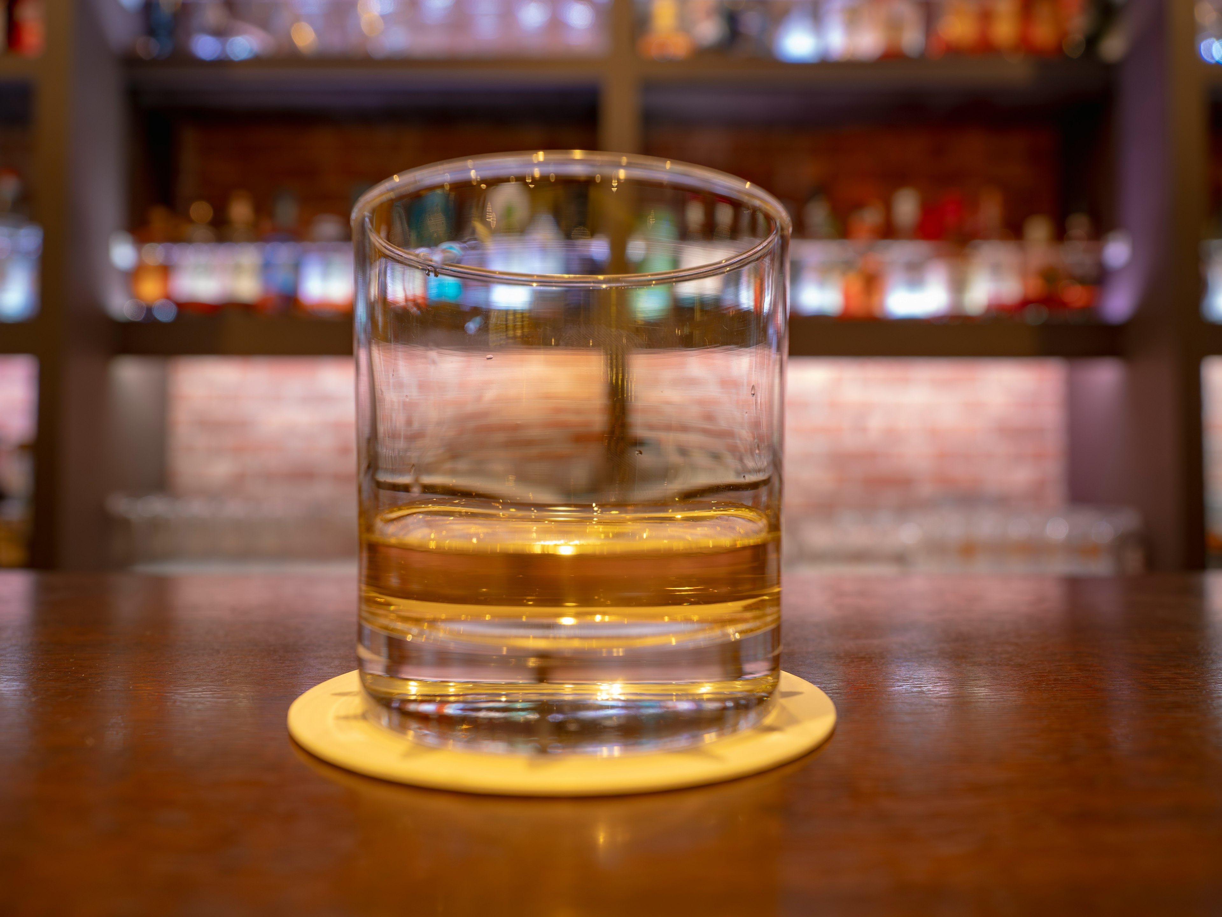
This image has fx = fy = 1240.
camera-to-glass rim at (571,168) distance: 23 centimetres
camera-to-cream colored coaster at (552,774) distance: 21 centimetres
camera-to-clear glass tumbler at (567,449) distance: 23 centimetres
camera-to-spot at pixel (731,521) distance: 23 centimetres
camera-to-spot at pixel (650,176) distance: 23 centimetres
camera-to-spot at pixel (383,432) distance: 23 centimetres
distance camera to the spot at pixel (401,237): 23 centimetres
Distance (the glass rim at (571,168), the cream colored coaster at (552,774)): 11 centimetres
